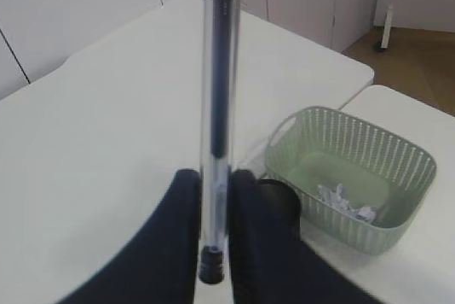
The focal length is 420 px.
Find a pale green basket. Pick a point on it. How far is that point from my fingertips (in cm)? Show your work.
Where the fingertips would meet: at (214, 201), depth: about 12.0 cm
Pale green basket: at (322, 146), depth: about 70.2 cm
Ahead = object depth - fingertip depth = 70.2 - 12.0 = 58.2 cm
Right of the fingertips: about 19.1 cm
Down from the fingertips: about 6.2 cm
Total distance = sqrt(ahead^2 + right^2 + down^2) = sqrt(58.2^2 + 19.1^2 + 6.2^2) = 61.6 cm
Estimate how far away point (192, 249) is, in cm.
9.2
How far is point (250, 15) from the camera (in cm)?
106.3
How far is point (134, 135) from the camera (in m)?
0.804
